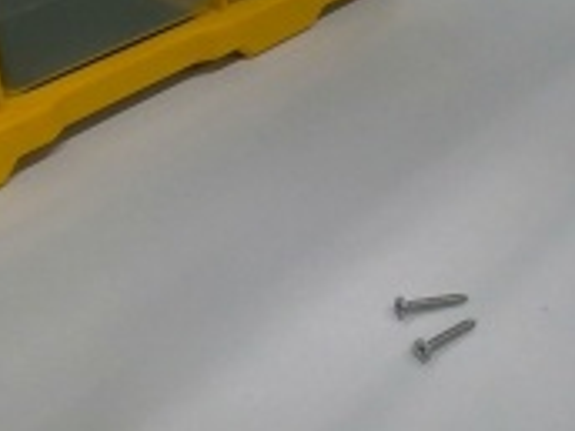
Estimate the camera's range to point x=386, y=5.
The camera is 0.409 m from point x=386, y=5.
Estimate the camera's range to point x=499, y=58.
The camera is 0.363 m from point x=499, y=58.
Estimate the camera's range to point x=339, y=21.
The camera is 0.390 m from point x=339, y=21.
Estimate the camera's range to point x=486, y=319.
The camera is 0.228 m from point x=486, y=319.
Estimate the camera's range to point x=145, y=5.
The camera is 0.307 m from point x=145, y=5.
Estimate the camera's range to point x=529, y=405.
The camera is 0.203 m from point x=529, y=405.
